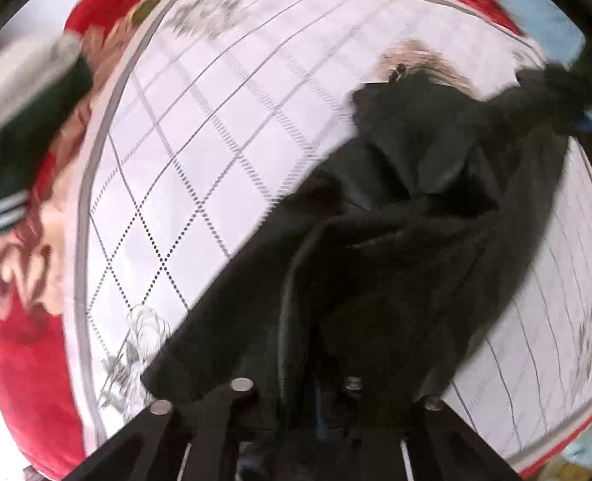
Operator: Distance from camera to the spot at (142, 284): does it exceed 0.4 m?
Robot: No.
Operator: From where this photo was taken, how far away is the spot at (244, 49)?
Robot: Depth: 0.230 m.
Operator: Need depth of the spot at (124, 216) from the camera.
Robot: Looks like 0.197 m.
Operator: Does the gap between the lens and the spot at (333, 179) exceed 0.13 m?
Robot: Yes.
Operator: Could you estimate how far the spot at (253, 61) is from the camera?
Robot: That's 0.224 m.
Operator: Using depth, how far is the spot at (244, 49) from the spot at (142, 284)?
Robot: They're about 0.262 m apart.
